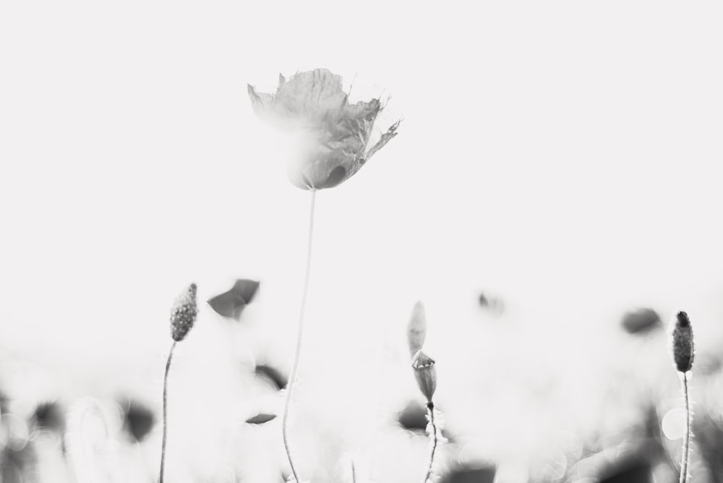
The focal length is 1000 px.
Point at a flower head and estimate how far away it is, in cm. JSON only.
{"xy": [322, 126], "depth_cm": 38.8}
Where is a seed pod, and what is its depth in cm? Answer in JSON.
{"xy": [682, 343], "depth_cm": 35.5}
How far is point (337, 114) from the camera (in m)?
0.387
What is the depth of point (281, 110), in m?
0.387
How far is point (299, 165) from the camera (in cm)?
39.1
